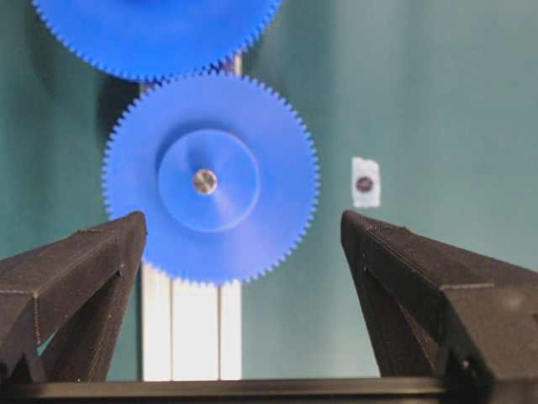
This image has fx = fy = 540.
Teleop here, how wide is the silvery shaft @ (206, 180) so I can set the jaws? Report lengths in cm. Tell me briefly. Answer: The breadth of the silvery shaft @ (206, 180) is about 1.2 cm.
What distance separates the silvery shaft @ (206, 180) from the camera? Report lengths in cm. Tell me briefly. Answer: Seen from the camera, the silvery shaft @ (206, 180) lies at a depth of 28.0 cm.
